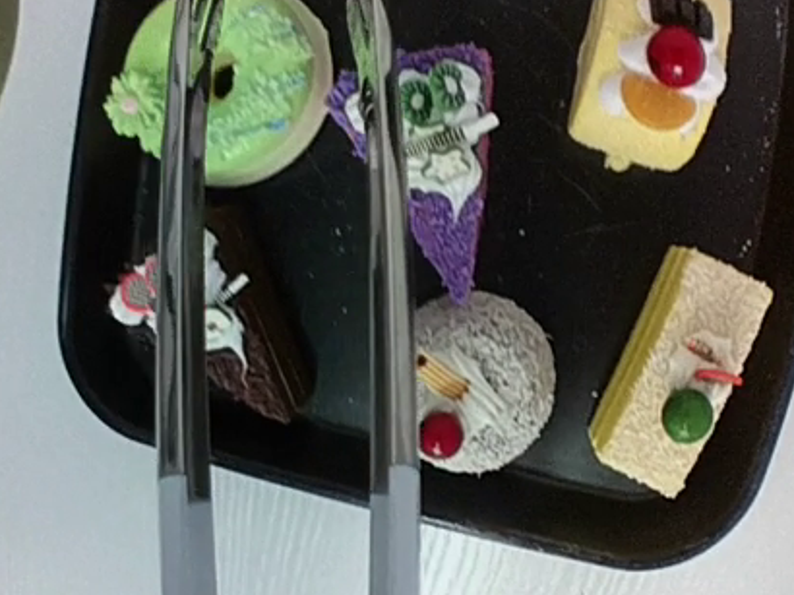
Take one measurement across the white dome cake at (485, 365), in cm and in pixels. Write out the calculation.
Physical size ~ 5.4 cm
Edge pixels: (483, 291), (488, 471)
Apparent size = sqrt((488 - 483)**2 + (471 - 291)**2) = 180 px
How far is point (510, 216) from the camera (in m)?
0.197
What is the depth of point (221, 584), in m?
0.262
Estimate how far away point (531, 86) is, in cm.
18.6
